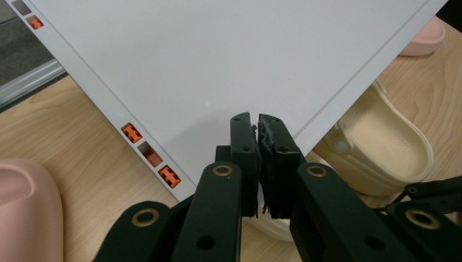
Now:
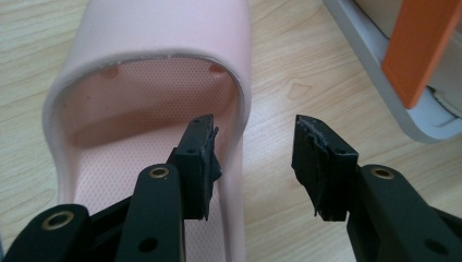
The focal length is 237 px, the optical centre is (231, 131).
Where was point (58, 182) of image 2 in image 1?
out of view
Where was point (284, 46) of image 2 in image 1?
[99, 192]
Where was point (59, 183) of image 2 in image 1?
out of view
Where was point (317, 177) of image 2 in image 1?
on the gripper
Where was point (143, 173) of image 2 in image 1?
on the gripper
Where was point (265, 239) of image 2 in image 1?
out of view
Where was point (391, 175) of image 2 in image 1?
on the gripper
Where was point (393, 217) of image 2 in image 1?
on the gripper
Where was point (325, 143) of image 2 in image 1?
on the gripper
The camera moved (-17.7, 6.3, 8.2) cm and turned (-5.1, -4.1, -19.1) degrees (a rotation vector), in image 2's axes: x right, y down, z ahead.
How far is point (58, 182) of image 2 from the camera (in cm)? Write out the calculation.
In image 1: out of view, so can't triangulate
Depth by eye ≈ 13.5 cm
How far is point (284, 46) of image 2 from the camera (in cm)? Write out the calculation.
In image 1: (99, 192)
Lens distortion: small
Without the rotation = (99, 192) rotated by (5.1, 4.1, 19.1) degrees = (113, 127)
Parallax in x = 113 − 284 = -171 px
Pixels from centre = 113 − 231 = -118 px
Depth = (focal length × move right − pixels from centre × move ahead) / parallax = (237 × (-17.7) − (-118) × 8.2) / (-171) = (-4194.9 − (-967.6)) / (-171) = -3227.3 / (-171) = 18.9 cm
